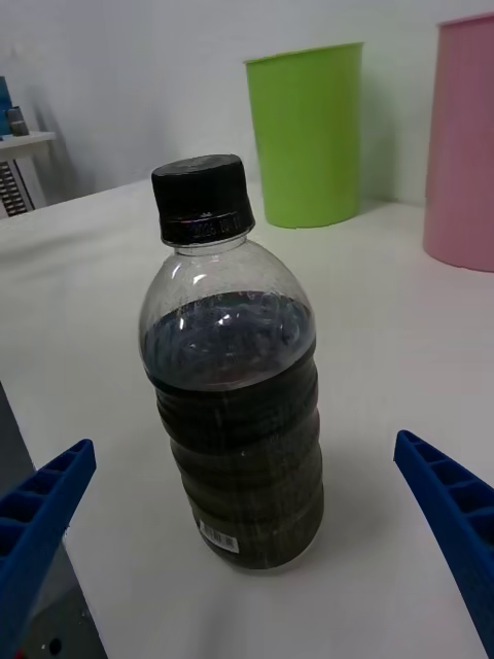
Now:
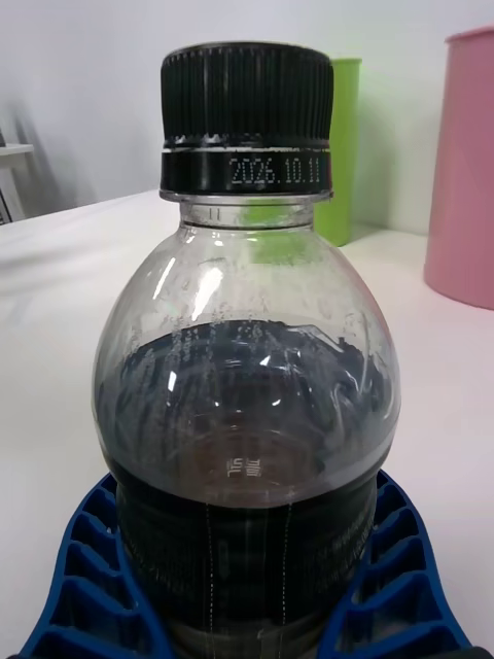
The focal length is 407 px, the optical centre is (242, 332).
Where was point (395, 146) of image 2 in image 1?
[398, 123]
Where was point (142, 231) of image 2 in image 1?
hidden
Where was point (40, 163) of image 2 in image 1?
[60, 149]
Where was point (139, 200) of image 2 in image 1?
hidden
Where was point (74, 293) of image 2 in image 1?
[107, 268]
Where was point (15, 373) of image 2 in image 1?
[66, 334]
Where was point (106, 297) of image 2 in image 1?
[136, 270]
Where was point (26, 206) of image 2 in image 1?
[46, 190]
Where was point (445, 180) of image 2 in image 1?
[437, 155]
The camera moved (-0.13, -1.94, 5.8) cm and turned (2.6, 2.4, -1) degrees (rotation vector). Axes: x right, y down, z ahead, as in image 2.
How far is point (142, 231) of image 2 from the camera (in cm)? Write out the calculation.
Match in image 1: hidden, so can't triangulate
Estimated depth ≈ 74.8 cm
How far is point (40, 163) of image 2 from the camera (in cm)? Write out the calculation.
Match in image 1: (60, 149)
Lens distortion: small
With the camera's turn undone = (60, 149) rotated by (-2.6, -2.4, 1) degrees = (46, 164)
Parallax in x = 46 - 40 = 6 px, too small to triangulate
Estimated depth ≈ 170.7 cm
